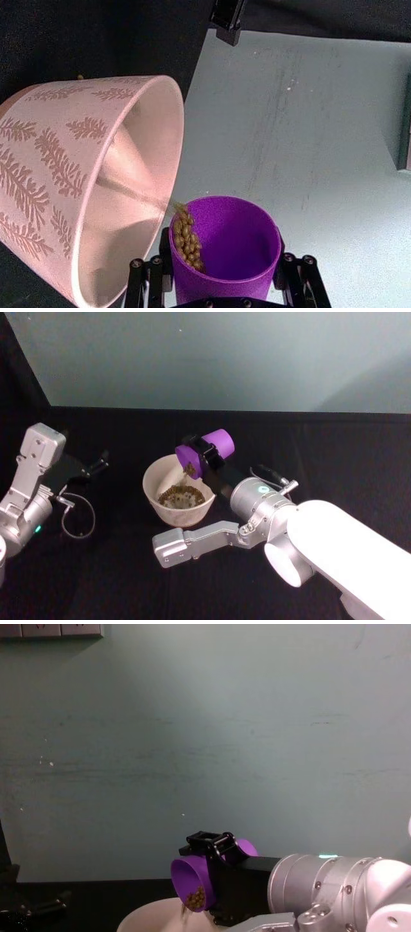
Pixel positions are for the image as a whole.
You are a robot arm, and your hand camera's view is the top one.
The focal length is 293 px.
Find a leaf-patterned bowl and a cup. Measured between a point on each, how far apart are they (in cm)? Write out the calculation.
Leaf-patterned bowl: pixel (29, 167), depth: about 12.7 cm
Cup: pixel (226, 252), depth: about 16.7 cm
Difference across the image: about 10.4 cm
Depth difference = 16.7 - 12.7 = 4.0 cm
Straight-line distance = sqrt(difference across the image^2 + depth difference^2) = sqrt(10.4^2 + 4.0^2) = 11.1 cm
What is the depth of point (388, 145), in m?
0.725
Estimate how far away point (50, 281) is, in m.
0.133
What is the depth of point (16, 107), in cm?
14.9
